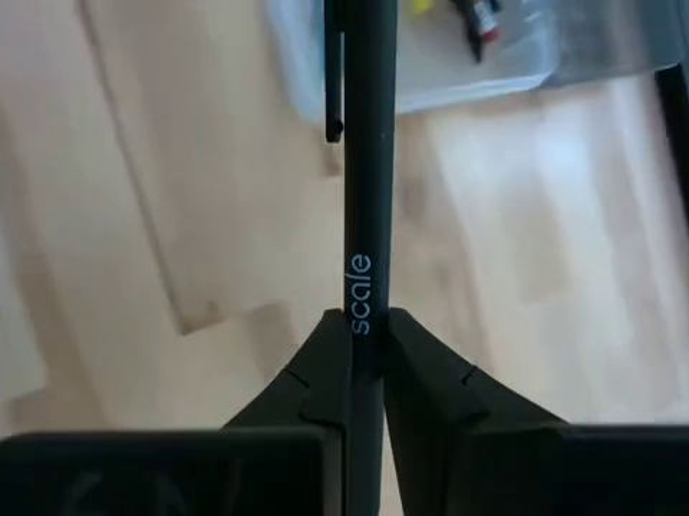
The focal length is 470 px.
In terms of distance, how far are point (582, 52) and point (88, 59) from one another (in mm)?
286

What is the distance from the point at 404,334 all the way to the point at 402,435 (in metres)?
0.018

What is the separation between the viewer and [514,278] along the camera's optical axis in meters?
0.262

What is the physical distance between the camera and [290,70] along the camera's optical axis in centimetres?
20.2

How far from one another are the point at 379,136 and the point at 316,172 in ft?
0.384

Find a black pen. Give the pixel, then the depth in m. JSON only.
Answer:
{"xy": [359, 171], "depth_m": 0.093}

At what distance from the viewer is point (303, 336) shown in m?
0.199

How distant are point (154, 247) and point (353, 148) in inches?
4.28

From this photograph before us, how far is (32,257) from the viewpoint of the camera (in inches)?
5.98

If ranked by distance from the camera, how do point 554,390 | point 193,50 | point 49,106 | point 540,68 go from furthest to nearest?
point 554,390 > point 540,68 > point 193,50 > point 49,106

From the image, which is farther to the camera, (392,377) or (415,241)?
(415,241)

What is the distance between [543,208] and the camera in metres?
0.277

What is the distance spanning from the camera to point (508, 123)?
0.872 feet

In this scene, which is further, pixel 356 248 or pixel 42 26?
pixel 42 26

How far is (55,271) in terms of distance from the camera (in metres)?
0.155

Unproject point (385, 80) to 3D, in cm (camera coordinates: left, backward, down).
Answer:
(-0.8, -8.8, -3.4)

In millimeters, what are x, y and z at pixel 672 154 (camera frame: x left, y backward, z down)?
(-240, -344, -76)

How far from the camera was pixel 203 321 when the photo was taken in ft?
0.585
